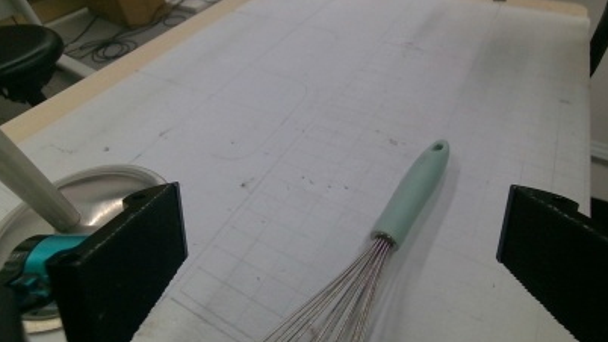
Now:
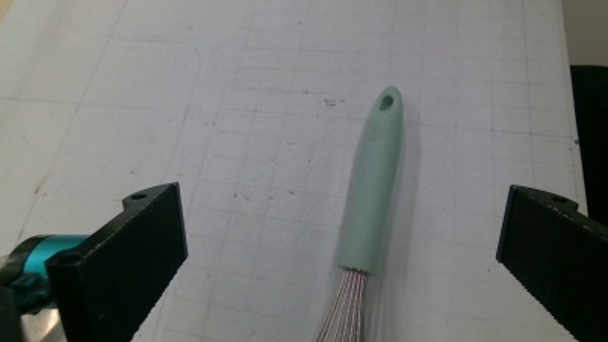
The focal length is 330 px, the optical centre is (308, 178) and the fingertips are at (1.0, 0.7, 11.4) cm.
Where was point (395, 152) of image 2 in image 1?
[436, 176]
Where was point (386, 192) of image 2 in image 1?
[422, 198]
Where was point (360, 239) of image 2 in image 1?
[394, 216]
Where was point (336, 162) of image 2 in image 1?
[387, 178]
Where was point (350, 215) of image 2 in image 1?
[390, 204]
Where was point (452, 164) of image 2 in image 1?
[480, 205]
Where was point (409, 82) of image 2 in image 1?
[458, 145]
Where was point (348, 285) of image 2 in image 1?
[374, 248]
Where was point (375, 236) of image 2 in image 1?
[407, 221]
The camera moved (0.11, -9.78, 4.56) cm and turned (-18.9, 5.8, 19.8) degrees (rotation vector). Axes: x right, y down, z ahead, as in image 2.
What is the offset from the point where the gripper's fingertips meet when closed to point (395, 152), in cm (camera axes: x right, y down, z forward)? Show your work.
In image 1: (436, 176)
Lens distortion: small
With the camera's turn undone = (436, 176) rotated by (18.9, -5.8, -19.8) degrees = (380, 26)
Disparity in y = 26 - 152 = -126 px
Pixels from centre = 26 - 178 = -152 px
Depth = (focal length * move down - pixels from centre * move ahead) / disparity = (330 * (-9.78) - (-152) * 4.56) / (-126) = (-3227.4 - (-693.12)) / (-126) = -2534.28 / (-126) = 20.1 cm
Right of the camera = (x - centre x) * depth / focal length = (395 - 308) * 20.1 / 330 = 5.3 cm
Down from the camera = (y - centre y) * depth / focal length = (152 - 178) * 20.1 / 330 = -1.6 cm
Offset = (right, down, depth) - fingertips = (5.3, -1.6, 20.1) - (1.0, 0.7, 11.4) = (4.3, -2.3, 8.7) cm
Between the fingers? no
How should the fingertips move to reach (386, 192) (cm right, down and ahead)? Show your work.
In image 1: (422, 198)
Lens distortion: small
With the camera's turn undone = (422, 198) rotated by (18.9, -5.8, -19.8) degrees = (372, 54)
Disparity in y = 54 - 192 = -138 px
Pixels from centre = 54 - 178 = -124 px
Depth = (focal length * move down - pixels from centre * move ahead) / disparity = (330 * (-9.78) - (-124) * 4.56) / (-138) = (-3227.4 - (-565.44)) / (-138) = -2661.96 / (-138) = 19.3 cm
Right of the camera = (x - centre x) * depth / focal length = (386 - 308) * 19.3 / 330 = 4.6 cm
Down from the camera = (y - centre y) * depth / focal length = (192 - 178) * 19.3 / 330 = 0.8 cm
Offset = (right, down, depth) - fingertips = (4.6, 0.8, 19.3) - (1.0, 0.7, 11.4) = (3.6, 0.1, 7.9) cm
Between the fingers? no
